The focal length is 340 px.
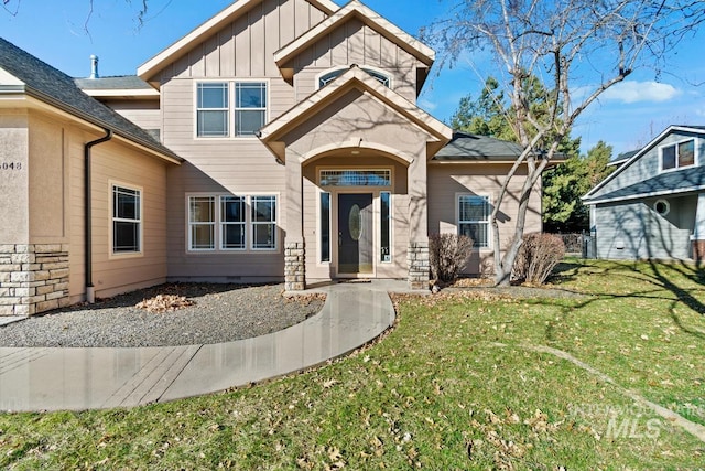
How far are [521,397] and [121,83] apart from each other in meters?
14.1

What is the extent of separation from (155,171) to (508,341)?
32.6 feet

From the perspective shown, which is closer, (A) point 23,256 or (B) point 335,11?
(A) point 23,256

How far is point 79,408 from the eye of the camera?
10.2 ft

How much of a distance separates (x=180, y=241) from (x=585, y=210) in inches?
1071

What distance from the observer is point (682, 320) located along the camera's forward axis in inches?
232

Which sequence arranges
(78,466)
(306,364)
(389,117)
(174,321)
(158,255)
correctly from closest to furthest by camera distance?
(78,466), (306,364), (174,321), (389,117), (158,255)

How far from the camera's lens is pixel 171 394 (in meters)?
3.33

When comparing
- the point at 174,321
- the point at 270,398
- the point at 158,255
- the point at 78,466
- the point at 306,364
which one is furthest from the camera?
the point at 158,255

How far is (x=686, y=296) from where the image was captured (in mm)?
7879

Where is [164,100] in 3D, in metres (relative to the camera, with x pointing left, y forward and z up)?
(5.73, 10.34, 4.10)

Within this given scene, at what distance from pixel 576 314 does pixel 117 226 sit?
10189 mm

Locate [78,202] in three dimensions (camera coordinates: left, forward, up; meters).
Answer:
(5.75, 7.11, 0.69)

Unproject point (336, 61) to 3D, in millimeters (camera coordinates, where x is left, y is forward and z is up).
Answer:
(463, 9828, 5050)

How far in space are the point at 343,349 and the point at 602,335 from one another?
3.86 meters

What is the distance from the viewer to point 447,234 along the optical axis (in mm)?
9383

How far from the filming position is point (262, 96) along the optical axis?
1039cm

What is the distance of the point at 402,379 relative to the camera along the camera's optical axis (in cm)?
361

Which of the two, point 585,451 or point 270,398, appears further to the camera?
point 270,398

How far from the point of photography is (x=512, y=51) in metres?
8.94

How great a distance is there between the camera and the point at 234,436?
269 centimetres

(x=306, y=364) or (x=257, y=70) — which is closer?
(x=306, y=364)

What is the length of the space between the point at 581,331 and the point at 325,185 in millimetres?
6803
